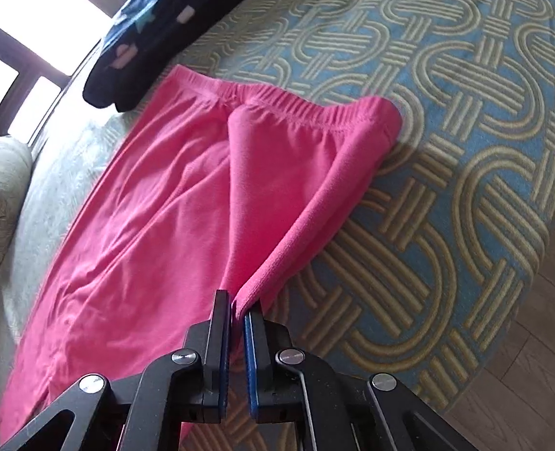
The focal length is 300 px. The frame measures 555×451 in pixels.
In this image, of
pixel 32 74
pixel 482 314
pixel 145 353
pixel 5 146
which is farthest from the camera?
pixel 32 74

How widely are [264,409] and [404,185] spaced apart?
0.118 meters

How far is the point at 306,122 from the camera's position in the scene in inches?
6.38

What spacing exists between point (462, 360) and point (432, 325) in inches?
0.84

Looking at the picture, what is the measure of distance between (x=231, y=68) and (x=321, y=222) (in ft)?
0.715

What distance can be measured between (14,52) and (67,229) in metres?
2.314

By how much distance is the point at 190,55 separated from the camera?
347 mm

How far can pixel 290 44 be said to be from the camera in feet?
0.769

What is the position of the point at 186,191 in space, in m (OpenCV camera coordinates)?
(-0.065, -0.024, 0.207)

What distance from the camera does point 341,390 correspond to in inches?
2.76

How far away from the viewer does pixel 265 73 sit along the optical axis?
235 millimetres

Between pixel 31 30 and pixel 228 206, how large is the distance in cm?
258.8

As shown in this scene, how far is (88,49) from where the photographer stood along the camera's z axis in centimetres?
172.9

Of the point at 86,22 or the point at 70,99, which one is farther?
the point at 86,22

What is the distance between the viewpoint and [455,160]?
127 millimetres

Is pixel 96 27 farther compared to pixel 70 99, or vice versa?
pixel 96 27

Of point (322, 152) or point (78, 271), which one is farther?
point (78, 271)

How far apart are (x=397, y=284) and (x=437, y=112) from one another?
0.313 ft

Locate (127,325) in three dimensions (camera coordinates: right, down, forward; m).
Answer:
(-0.107, 0.074, 0.188)

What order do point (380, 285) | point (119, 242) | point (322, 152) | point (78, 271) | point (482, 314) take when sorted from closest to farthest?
point (482, 314), point (380, 285), point (322, 152), point (119, 242), point (78, 271)

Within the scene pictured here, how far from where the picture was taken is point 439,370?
3.90 inches

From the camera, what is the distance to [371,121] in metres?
0.129

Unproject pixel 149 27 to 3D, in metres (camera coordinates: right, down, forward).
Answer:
(-0.170, -0.281, 0.324)
